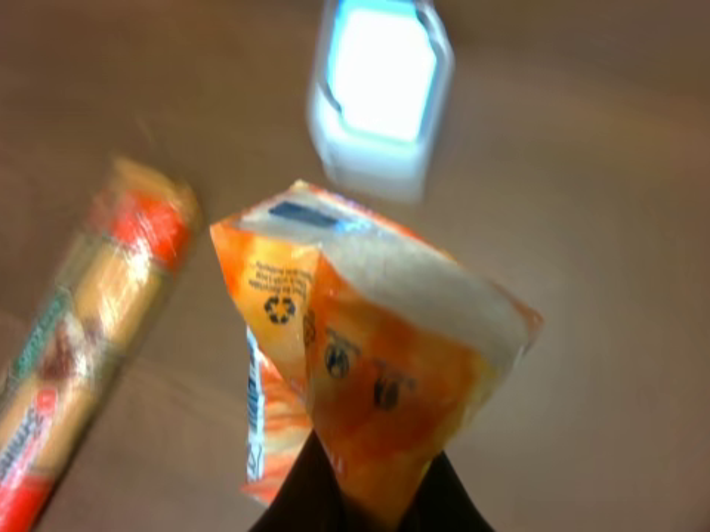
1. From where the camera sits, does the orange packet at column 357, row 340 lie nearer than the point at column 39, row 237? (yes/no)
yes
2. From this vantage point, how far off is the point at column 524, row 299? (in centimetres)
~38.6 centimetres
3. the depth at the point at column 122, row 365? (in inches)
~16.4 inches
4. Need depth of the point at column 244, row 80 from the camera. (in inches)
~18.5 inches
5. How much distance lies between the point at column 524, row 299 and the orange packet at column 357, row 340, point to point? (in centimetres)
~34.7 centimetres
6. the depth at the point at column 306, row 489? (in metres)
~0.064 metres
